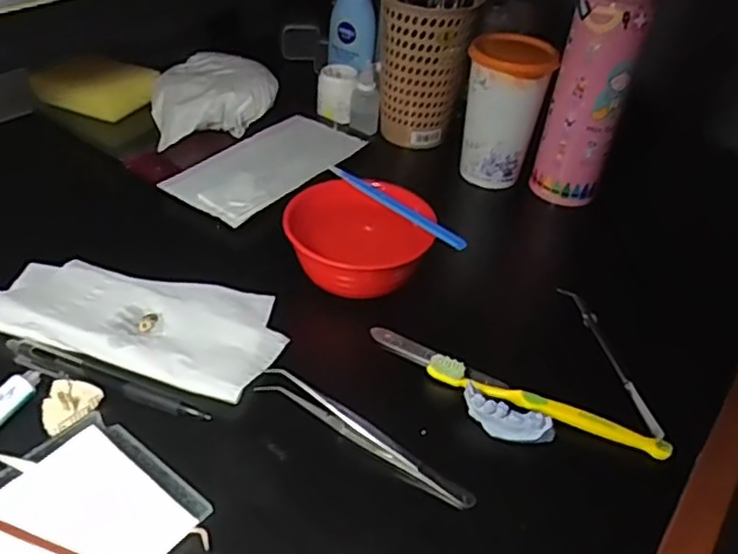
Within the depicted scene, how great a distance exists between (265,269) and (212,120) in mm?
185

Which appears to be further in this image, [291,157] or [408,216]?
[291,157]

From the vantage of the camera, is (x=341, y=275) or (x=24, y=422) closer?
(x=24, y=422)

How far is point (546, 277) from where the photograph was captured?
0.649m

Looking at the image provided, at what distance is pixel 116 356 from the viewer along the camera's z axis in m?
0.419

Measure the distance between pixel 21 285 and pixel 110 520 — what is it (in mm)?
214

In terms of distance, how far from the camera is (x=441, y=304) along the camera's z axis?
2.281 ft

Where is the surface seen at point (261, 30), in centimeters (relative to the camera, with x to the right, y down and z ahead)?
(-13.7, -31.5, 84.6)

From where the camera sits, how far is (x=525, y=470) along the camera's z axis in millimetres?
414

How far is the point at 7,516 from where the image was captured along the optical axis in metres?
0.338

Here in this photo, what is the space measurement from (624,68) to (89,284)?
44.9 centimetres

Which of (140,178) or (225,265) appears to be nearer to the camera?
(225,265)

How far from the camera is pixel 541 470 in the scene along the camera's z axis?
1.356ft

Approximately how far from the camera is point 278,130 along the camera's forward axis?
661mm

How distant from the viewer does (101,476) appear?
362mm

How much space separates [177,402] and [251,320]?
88 millimetres

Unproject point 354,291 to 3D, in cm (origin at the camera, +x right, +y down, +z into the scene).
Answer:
(-1.1, 1.1, 48.3)

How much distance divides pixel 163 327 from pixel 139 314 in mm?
22

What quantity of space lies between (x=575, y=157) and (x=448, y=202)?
14.1cm

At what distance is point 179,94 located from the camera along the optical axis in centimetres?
64.1

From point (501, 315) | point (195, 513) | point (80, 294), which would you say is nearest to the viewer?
point (195, 513)

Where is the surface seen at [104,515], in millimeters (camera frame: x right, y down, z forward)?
(-137, 124, 344)

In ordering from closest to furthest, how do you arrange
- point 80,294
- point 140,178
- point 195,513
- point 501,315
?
point 195,513 < point 80,294 < point 140,178 < point 501,315
